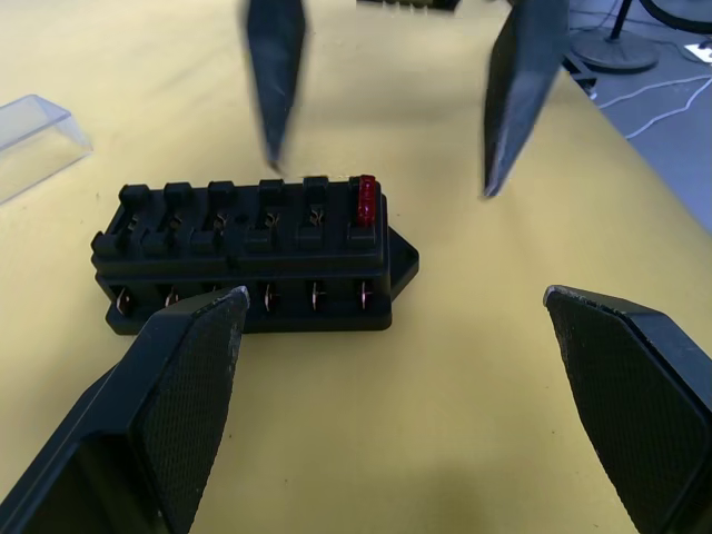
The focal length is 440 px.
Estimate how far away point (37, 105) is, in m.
0.226
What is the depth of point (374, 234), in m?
0.124
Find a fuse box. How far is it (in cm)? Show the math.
Position in the image: (250, 255)
Opposite edges: (91, 259), (417, 251)
Size in the image = √((417 - 91)² + (259 - 251)²) = 326 px
Actual size ≈ 10.4 cm
Depth = focal length · actual size / size in the image = 440 · 10.4 / 326 = 14.0 cm
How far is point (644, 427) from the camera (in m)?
0.067
